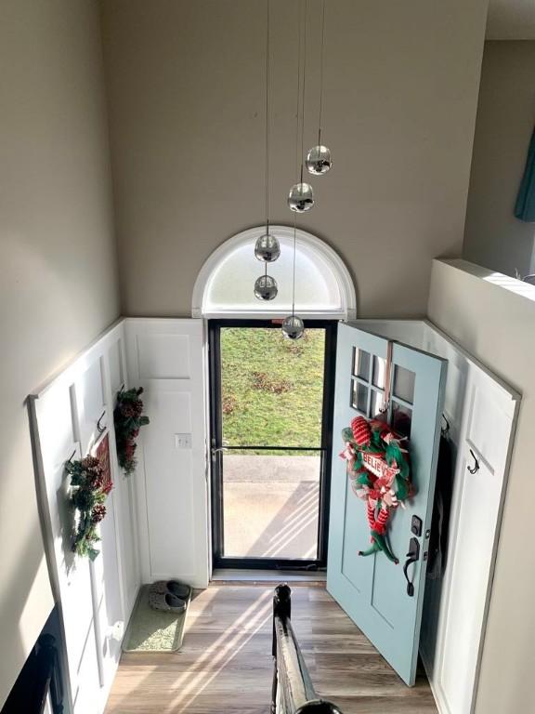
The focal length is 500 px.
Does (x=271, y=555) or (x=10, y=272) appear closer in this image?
(x=10, y=272)

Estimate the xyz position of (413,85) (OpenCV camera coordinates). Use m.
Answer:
(0.90, -1.67, 3.11)

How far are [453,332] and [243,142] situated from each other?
5.76ft

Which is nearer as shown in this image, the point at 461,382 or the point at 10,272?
the point at 10,272

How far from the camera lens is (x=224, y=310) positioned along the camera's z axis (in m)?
3.61

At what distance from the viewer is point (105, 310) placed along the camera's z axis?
3125 mm

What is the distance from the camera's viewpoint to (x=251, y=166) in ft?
10.6

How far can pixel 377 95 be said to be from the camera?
123 inches

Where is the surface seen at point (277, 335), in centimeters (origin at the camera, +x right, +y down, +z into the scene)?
(7, -16, 377)

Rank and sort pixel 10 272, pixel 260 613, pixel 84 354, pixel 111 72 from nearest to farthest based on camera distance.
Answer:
pixel 10 272, pixel 84 354, pixel 111 72, pixel 260 613

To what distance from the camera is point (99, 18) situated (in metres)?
3.00

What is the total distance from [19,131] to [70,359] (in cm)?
105

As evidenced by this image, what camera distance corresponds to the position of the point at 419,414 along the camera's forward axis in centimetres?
288

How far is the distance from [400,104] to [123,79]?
172cm

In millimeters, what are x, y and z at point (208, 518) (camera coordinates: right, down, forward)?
(-457, 1249, 3912)

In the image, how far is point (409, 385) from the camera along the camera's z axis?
311cm

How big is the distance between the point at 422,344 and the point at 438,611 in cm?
171

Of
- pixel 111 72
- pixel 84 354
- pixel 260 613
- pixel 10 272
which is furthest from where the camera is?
pixel 260 613

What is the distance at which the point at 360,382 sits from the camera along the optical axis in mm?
3391

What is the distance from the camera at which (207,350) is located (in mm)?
3709

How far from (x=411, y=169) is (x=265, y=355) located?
162 cm

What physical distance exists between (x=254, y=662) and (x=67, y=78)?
3633 mm

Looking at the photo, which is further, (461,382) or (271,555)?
(271,555)
